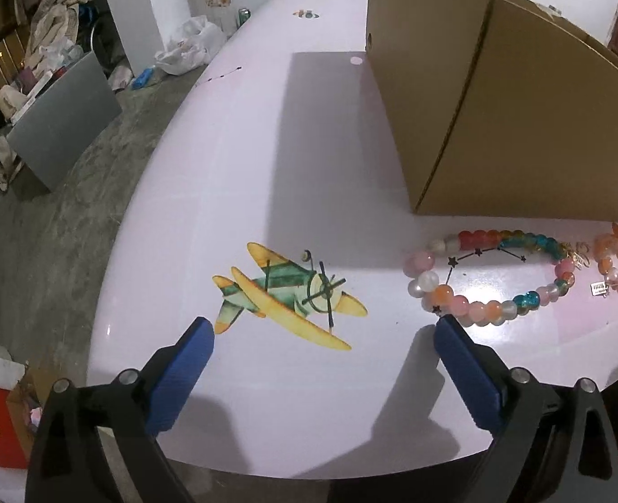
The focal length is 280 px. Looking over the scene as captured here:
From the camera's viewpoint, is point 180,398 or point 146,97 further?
point 146,97

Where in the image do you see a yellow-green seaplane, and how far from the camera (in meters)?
(287,295), 0.122 meters

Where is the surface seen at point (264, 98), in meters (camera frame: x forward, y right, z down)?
(0.189, -0.036, -0.118)

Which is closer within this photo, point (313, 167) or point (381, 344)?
point (381, 344)

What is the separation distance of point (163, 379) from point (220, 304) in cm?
5.5

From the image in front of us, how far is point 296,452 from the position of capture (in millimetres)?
91

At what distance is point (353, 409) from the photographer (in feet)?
0.325

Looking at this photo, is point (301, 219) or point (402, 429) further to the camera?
point (301, 219)

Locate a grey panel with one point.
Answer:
[62,119]

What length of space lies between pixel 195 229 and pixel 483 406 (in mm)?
149

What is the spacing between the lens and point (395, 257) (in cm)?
12.8

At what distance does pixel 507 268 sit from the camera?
12.1 cm

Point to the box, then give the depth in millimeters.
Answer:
(525, 115), 68 millimeters

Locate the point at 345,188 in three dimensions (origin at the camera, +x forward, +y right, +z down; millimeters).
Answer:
(146, 19, -34)

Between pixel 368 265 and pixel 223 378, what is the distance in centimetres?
8.4

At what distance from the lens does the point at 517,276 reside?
0.387 feet

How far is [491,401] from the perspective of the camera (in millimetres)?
57

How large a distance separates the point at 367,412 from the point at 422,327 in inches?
1.74

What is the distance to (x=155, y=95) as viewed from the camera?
106.0 centimetres

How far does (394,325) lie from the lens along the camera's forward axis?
0.114 meters
